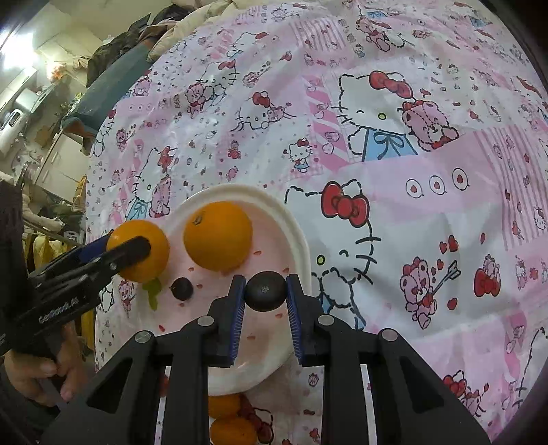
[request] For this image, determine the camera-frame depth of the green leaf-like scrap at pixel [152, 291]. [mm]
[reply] Around 212 mm.
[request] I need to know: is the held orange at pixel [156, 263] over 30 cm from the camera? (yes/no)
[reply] no
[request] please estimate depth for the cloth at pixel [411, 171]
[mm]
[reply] I'd estimate 134 mm.
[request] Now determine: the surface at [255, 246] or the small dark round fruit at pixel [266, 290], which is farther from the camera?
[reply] The surface at [255, 246], it's more distant.
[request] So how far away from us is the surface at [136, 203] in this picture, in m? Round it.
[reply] Approximately 0.28 m.
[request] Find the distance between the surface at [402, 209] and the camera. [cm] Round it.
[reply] I'd say 13 cm.
